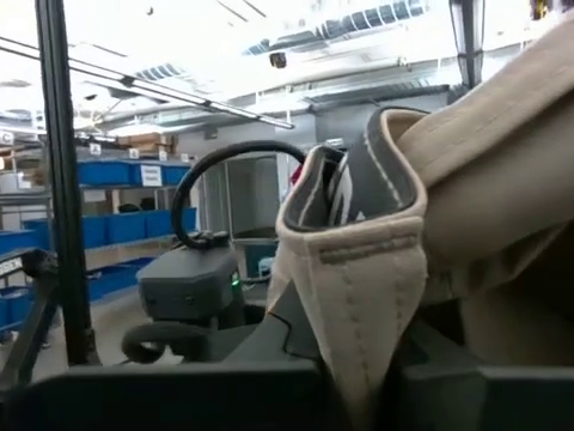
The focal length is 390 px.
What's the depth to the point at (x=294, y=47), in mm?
3593 mm
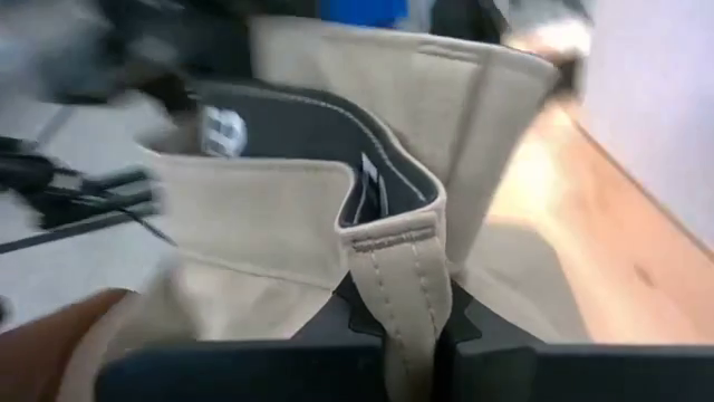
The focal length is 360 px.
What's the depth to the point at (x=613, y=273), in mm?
316 mm
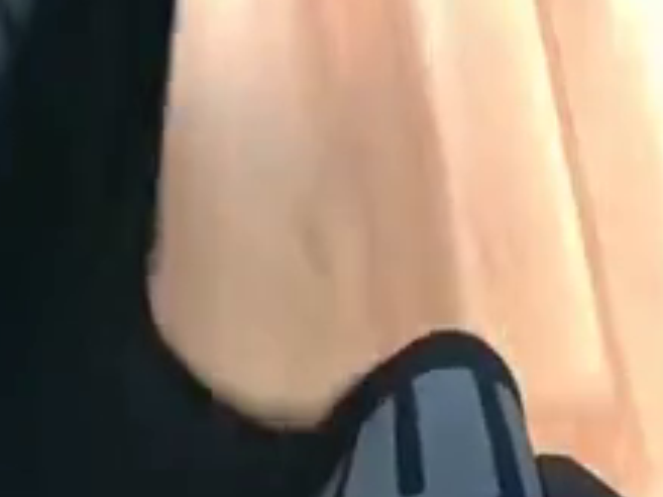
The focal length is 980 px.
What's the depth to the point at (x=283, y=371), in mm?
376 mm
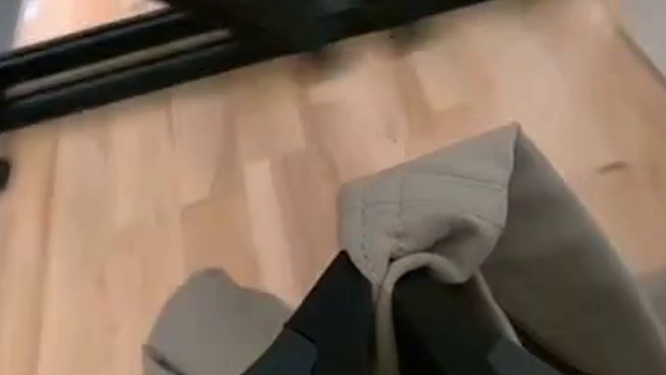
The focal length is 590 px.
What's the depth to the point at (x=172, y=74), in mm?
440 mm
